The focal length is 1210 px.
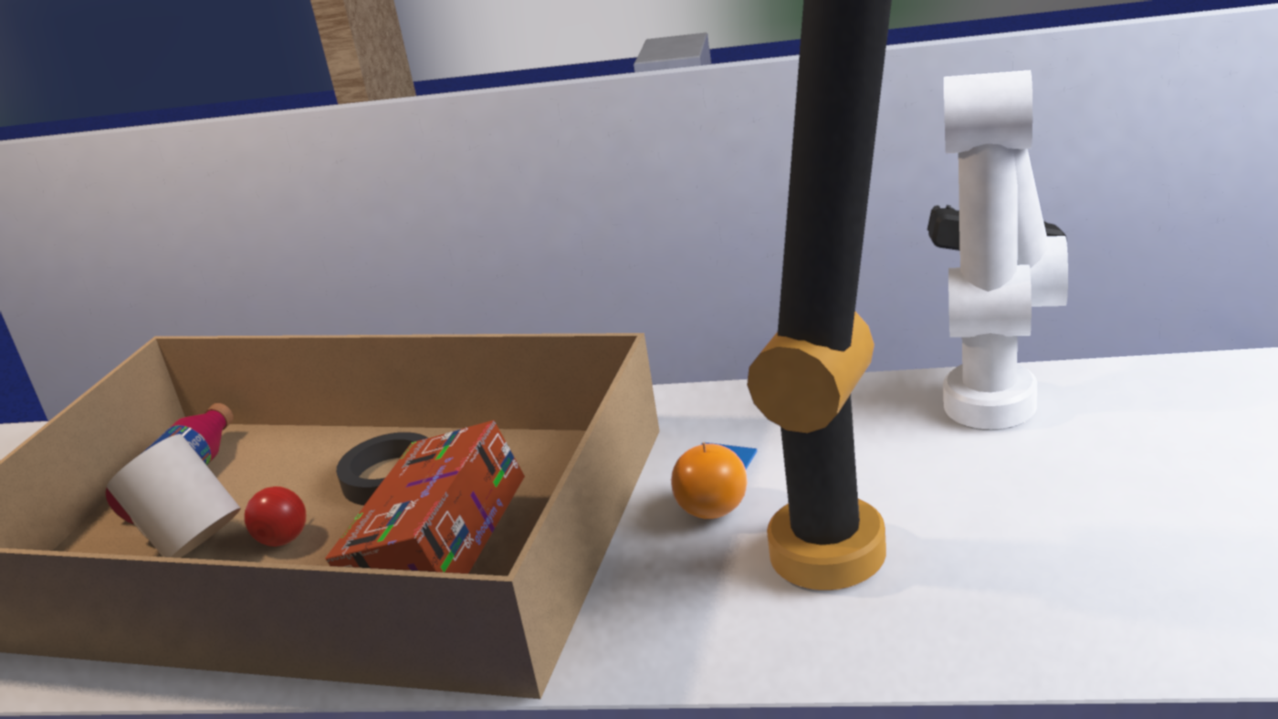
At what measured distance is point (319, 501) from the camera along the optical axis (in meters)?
1.272

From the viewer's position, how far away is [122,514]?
4.197 ft

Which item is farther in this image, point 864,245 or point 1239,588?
point 864,245

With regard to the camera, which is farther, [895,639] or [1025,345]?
[1025,345]

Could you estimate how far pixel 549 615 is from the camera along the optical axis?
98.7 cm

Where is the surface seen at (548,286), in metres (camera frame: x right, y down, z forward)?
(-0.128, -0.103, 1.711)

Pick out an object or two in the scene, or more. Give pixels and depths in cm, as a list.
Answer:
- box (434, 505): 106.2 cm

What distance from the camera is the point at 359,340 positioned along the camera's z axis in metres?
1.341

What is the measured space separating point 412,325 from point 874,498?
33.71 inches

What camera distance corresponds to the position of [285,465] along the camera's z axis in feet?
4.420

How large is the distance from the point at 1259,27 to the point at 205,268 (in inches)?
56.24

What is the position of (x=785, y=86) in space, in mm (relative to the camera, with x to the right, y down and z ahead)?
(185, -345, 1529)

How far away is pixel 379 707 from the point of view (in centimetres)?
98.8

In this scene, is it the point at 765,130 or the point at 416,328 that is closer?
the point at 765,130

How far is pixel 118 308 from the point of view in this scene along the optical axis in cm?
182.2

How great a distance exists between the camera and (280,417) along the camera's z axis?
4.680 ft

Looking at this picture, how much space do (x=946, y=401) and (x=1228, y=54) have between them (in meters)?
0.597

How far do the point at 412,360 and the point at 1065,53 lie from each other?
2.830 feet
